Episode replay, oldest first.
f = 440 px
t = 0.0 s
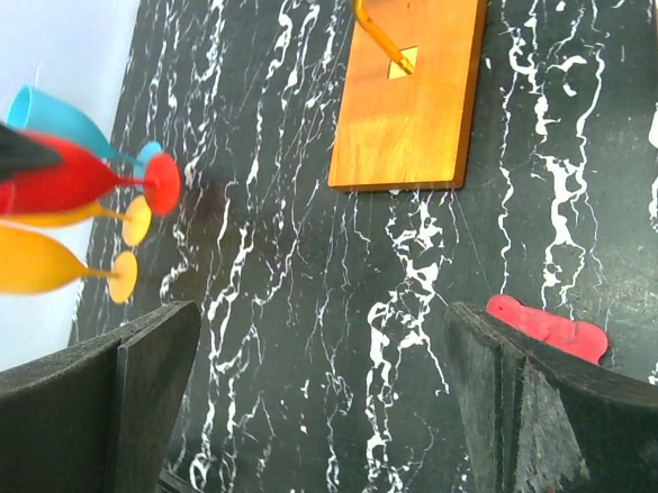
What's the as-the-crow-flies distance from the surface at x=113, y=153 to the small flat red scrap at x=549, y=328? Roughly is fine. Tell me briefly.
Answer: They're about 570 millimeters apart.
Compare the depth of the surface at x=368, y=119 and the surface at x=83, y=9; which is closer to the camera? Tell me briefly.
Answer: Should be the surface at x=368, y=119.
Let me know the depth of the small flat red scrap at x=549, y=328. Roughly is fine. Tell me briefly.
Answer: It's 257 millimeters away.
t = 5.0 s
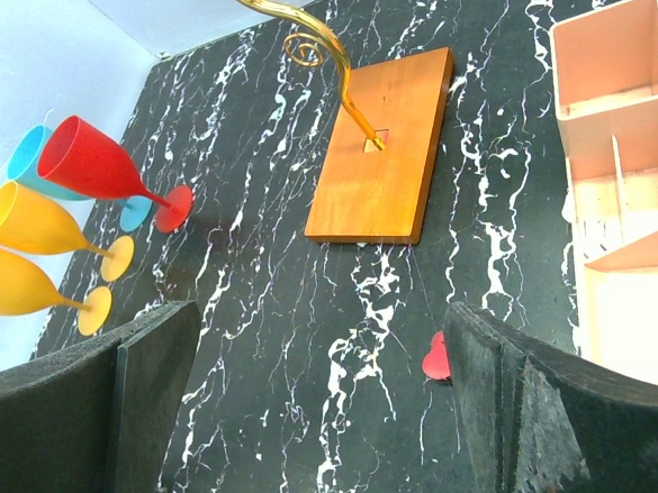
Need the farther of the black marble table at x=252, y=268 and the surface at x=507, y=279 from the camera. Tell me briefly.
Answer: Looks like the black marble table at x=252, y=268.
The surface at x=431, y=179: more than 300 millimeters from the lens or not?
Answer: yes
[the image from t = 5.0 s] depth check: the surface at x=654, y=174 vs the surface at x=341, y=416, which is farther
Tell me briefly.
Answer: the surface at x=341, y=416
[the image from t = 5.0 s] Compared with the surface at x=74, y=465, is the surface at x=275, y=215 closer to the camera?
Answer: no
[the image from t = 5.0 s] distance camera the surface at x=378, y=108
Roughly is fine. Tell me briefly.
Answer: The camera is 467 millimeters from the surface at x=378, y=108.
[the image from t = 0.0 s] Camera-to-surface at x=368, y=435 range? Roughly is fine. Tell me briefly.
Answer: About 343 millimeters.
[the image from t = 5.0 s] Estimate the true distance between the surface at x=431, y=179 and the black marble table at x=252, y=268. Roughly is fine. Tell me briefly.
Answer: About 222 millimeters.
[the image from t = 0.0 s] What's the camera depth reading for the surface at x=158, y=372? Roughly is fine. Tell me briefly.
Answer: 118 millimeters from the camera.
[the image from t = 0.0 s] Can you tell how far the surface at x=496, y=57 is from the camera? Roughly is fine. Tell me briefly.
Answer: I'd say 341 millimeters.
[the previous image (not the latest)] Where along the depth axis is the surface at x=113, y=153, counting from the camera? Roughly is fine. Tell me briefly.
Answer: Roughly 601 millimeters from the viewpoint.
